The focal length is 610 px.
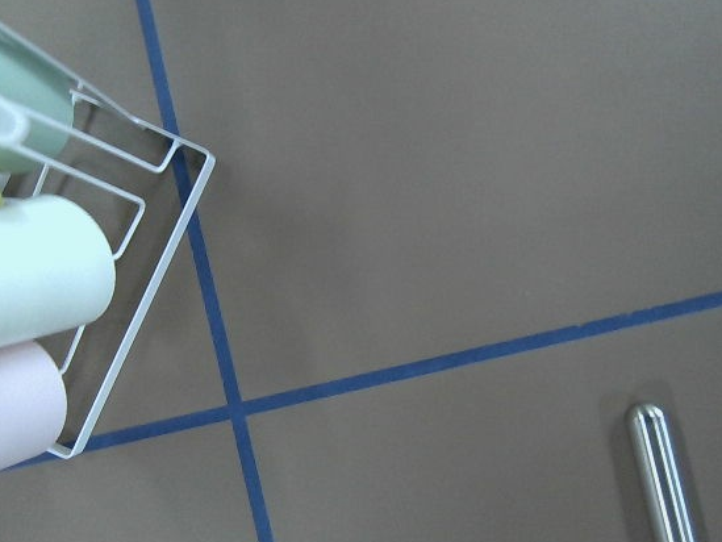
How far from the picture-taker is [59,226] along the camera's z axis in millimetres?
307

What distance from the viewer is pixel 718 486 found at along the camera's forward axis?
1.261 ft

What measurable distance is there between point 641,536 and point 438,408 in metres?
0.153

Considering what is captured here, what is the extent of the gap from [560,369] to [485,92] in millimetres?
190

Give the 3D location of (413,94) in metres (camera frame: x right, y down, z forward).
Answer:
(0.035, -0.119, 0.416)

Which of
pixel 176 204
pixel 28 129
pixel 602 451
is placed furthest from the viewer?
pixel 176 204

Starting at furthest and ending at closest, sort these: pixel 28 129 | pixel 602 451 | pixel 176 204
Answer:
1. pixel 176 204
2. pixel 602 451
3. pixel 28 129

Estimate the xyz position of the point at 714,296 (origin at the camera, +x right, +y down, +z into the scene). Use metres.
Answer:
(0.230, 0.017, 0.394)

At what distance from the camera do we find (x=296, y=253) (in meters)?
0.413

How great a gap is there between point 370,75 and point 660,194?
0.683 ft

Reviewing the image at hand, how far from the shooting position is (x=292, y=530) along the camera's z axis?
39.9 centimetres

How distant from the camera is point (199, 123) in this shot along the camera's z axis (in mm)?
423

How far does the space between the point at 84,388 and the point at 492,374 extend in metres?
0.273

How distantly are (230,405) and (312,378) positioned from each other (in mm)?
58

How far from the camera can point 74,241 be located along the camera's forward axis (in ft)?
1.011

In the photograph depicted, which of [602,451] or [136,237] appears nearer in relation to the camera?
[602,451]

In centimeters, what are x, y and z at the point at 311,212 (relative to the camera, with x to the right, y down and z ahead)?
(-3.4, -3.9, 41.4)

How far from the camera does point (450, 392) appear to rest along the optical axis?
1.310 ft

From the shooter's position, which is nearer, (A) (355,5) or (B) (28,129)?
(B) (28,129)

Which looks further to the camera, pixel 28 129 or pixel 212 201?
pixel 212 201

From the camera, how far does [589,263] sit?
0.400m

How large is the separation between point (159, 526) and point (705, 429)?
1.192 feet

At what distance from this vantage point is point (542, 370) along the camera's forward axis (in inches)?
15.62
